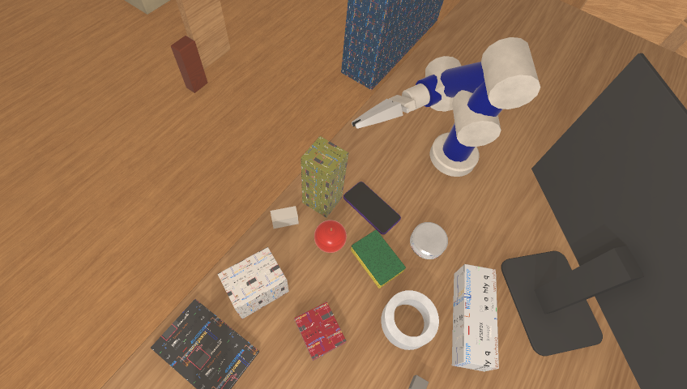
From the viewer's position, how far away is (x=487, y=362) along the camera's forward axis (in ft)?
2.484

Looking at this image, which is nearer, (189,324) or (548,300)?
(189,324)

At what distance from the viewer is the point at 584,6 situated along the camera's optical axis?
5.556 ft

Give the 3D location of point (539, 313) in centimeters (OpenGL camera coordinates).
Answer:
(44.1, -26.6, -87.6)

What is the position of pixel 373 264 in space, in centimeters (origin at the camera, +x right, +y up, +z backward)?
(6.7, -15.8, -88.2)

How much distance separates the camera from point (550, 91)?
1.232m

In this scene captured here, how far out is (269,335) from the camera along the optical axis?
81.9cm

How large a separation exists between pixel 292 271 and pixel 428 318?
1.038 ft

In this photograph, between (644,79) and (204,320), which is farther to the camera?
(204,320)

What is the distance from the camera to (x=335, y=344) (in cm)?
79.4

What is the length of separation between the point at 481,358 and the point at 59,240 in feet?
5.180

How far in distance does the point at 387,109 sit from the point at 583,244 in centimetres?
51.5

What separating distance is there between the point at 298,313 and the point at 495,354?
0.407 metres

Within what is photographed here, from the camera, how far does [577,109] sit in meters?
1.203

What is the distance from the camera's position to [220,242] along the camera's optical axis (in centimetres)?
156.8

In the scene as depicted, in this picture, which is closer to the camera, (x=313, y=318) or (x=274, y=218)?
(x=313, y=318)

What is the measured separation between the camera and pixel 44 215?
1564mm

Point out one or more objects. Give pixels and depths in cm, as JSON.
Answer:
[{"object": "box", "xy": [320, 331], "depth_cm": 80.4}, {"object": "block", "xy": [284, 217], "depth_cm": 90.8}, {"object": "sponge", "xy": [377, 258], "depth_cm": 88.9}]
